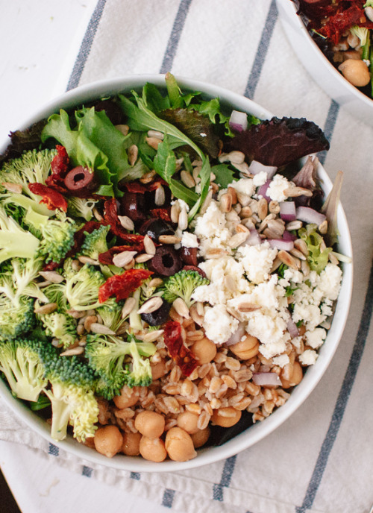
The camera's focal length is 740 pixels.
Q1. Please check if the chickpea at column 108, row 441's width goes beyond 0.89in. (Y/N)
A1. N

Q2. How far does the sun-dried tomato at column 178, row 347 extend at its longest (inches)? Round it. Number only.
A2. 1

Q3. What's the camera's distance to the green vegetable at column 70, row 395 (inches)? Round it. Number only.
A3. 11

